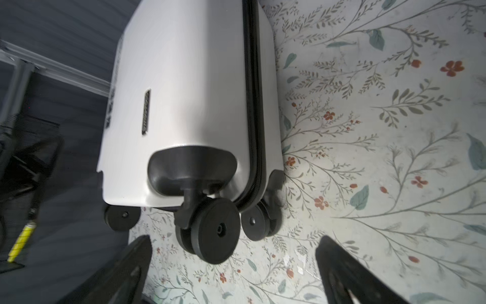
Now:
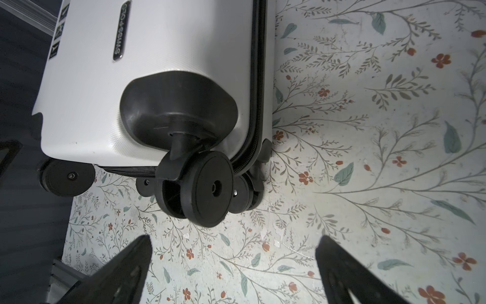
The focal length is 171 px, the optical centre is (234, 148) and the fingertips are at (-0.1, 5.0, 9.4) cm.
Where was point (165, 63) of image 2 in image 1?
[173, 140]
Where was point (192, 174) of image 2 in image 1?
[198, 223]
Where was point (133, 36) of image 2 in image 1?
[152, 118]
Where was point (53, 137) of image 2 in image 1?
[110, 190]
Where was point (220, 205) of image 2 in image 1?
[226, 243]
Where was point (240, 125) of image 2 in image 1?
[240, 169]
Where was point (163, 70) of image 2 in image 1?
[172, 145]
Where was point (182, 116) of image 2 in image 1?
[188, 178]
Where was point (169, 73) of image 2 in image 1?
[176, 148]
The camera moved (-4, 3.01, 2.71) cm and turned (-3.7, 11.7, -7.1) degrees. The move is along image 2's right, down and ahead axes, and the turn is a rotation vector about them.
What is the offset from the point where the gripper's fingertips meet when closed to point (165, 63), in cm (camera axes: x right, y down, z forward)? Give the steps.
Same point in image 1: (173, 140)
Lens distortion: small, but non-square pixels can throw off triangulation
Depth by eye: about 11.9 cm
Right of the camera: about -4.8 cm
Down from the camera: about -5.5 cm
From the fingertips = (right, down, depth) - fingertips = (-4.8, -5.5, 11.9) - (-0.1, 5.0, 9.4) = (-4.7, -10.5, 2.5) cm
Between the fingers? no
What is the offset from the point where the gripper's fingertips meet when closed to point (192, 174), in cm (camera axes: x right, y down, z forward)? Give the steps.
Same point in image 1: (198, 223)
Lens distortion: small
Without the rotation = (198, 223) rotated by (3.7, -11.7, 7.1) degrees = (152, 208)
Shift in x = 152 - 192 = -40 px
Pixels from centre = 152 - 234 = -82 px
Depth = (focal length * move right - pixels from centre * move ahead) / shift = (171 * (-4) - (-82) * 2.71) / (-40) = (-684 - (-222.22)) / (-40) = -461.78 / (-40) = 11.5 cm
Right of the camera = (x - centre x) * depth / focal length = (192 - 234) * 11.5 / 171 = -2.8 cm
Down from the camera = (y - centre y) * depth / focal length = (174 - 148) * 11.5 / 171 = 1.7 cm
From the fingertips = (right, down, depth) - fingertips = (-2.8, 1.7, 11.5) - (-0.1, 5.0, 9.4) = (-2.7, -3.3, 2.1) cm
Between the fingers? no
